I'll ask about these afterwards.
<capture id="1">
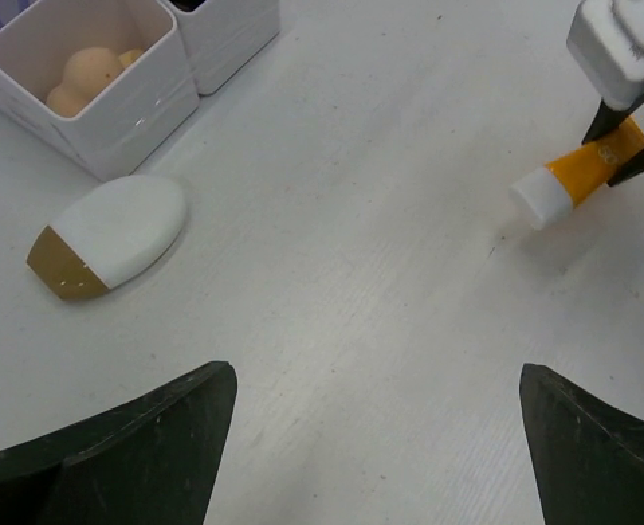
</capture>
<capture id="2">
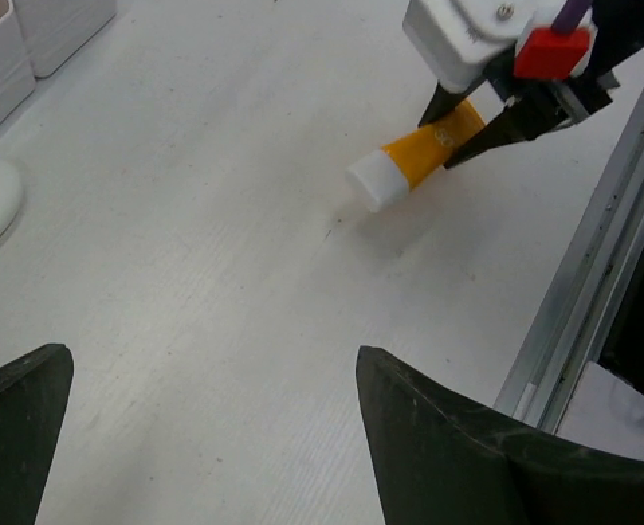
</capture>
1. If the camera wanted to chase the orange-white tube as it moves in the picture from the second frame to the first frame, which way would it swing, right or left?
Right.
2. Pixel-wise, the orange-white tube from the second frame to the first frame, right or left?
Right.
